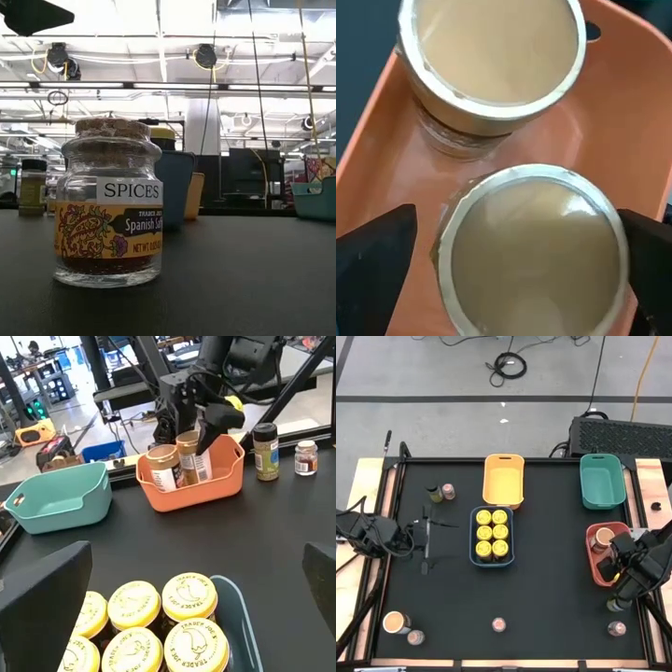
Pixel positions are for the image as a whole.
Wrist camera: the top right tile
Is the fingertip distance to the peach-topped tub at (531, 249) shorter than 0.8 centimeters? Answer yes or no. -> no
